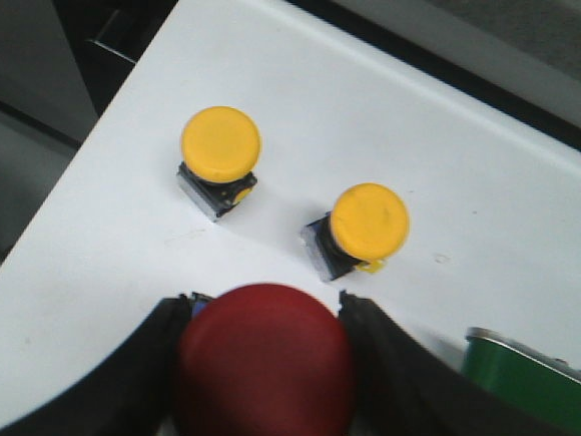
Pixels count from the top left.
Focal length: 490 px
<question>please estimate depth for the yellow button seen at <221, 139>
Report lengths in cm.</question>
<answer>roughly 23.1 cm</answer>
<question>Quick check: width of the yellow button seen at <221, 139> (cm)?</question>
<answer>roughly 3.7 cm</answer>
